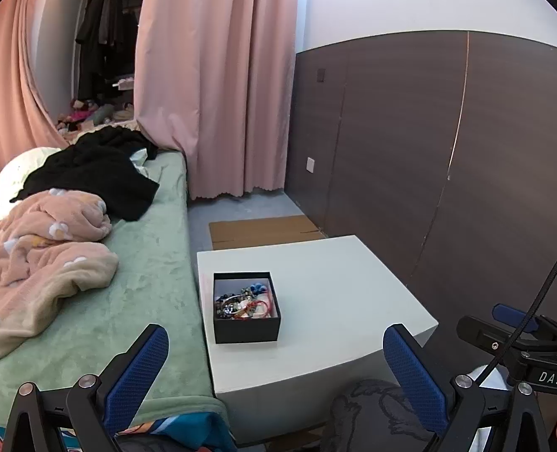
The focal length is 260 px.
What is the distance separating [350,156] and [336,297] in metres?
0.96

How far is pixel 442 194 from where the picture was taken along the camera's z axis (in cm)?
76.0

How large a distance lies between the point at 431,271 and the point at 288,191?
4.651ft

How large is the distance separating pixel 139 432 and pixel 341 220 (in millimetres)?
1336

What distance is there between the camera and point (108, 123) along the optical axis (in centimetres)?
168.6

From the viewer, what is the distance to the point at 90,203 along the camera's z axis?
53.7 centimetres

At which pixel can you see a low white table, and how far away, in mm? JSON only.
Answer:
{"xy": [339, 294], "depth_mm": 506}

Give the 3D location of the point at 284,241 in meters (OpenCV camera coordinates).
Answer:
(0.037, 0.091, 1.509)

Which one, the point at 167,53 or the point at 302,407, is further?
the point at 167,53

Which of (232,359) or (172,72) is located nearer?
(232,359)

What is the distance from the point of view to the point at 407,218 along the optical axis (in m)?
0.94

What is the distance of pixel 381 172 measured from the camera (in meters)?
1.06

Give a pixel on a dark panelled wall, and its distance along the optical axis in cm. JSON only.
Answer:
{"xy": [440, 148], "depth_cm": 74.2}

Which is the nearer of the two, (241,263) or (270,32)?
(241,263)

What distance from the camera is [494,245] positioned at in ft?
1.86

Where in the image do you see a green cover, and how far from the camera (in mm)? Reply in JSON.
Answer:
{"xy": [147, 286], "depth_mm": 471}

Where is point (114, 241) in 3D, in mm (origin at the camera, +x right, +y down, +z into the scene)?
(-448, 32, 601)

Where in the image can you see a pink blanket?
(21, 253)

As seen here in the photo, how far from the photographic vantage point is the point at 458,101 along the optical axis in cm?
62.1

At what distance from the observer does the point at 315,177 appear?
5.404 feet

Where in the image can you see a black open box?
(246, 313)

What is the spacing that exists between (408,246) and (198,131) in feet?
4.55
